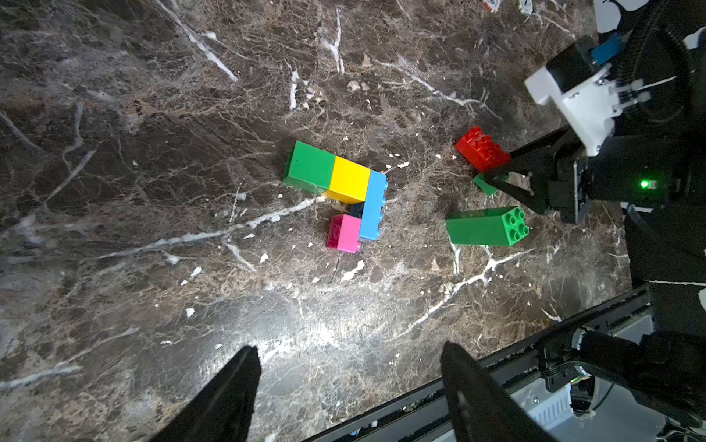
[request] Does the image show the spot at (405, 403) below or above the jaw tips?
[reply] Below.
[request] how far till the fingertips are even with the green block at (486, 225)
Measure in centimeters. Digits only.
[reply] 17.3
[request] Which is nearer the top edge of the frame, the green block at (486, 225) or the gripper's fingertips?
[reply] The green block at (486, 225).
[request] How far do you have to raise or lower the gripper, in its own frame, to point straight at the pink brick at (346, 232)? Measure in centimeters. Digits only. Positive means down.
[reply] +3.0
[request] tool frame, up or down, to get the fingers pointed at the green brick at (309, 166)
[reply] up
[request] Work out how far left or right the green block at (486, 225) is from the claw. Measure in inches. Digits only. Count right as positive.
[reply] +6.0
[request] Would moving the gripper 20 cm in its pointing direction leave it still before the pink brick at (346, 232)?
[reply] No.
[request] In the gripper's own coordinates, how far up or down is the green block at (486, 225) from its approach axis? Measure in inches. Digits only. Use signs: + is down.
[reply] +1.7
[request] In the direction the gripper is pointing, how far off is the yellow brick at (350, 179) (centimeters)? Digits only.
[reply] 16.2
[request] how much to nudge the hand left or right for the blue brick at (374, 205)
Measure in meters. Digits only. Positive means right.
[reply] +0.027
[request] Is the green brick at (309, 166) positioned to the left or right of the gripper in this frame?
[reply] left
